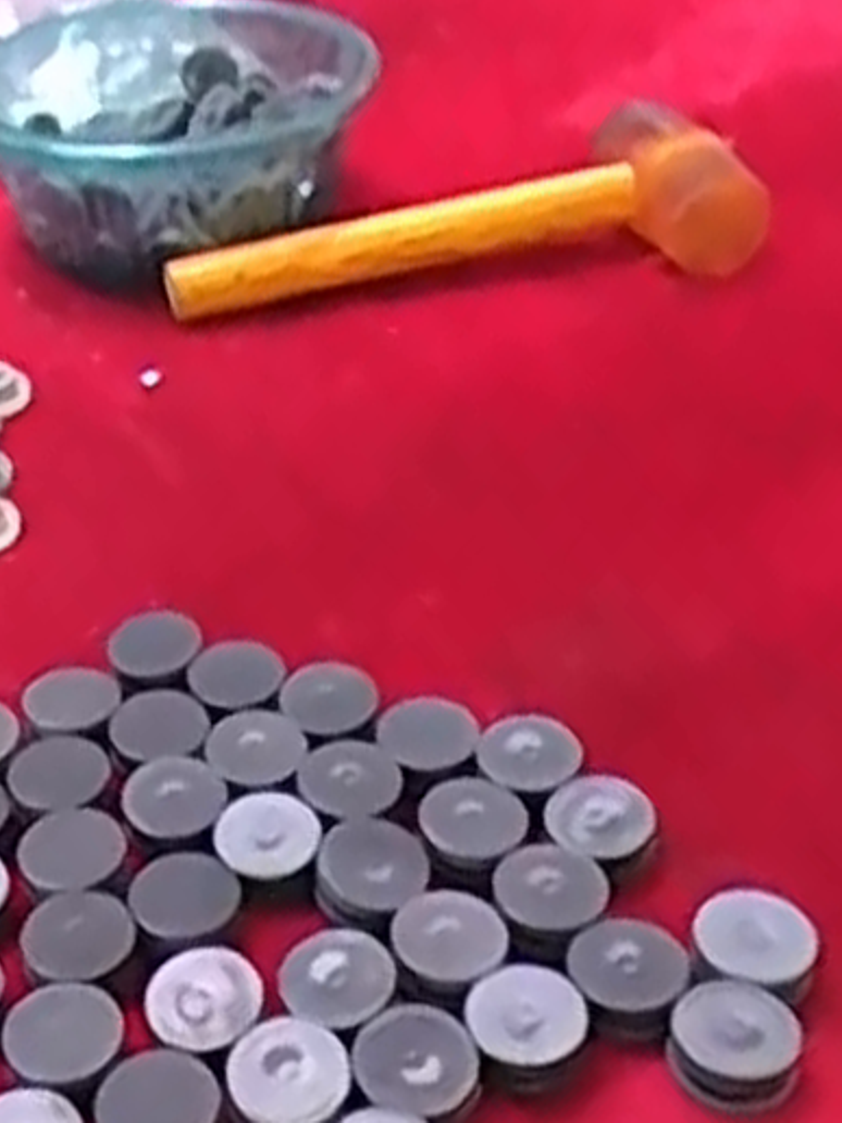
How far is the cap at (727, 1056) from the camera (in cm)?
46.2
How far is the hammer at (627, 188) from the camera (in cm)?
84.3
